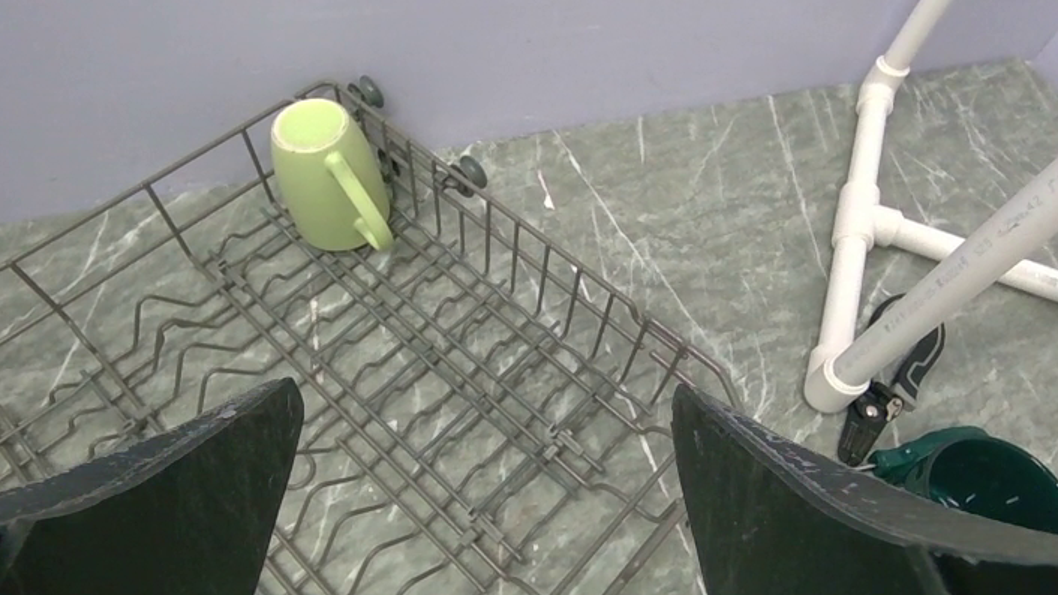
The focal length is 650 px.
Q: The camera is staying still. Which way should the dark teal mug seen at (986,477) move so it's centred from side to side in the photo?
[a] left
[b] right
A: [a] left
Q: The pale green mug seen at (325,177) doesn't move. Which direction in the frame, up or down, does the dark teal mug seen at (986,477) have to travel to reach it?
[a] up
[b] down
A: [a] up
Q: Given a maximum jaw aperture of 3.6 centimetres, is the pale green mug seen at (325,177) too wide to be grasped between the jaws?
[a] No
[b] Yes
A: [b] Yes
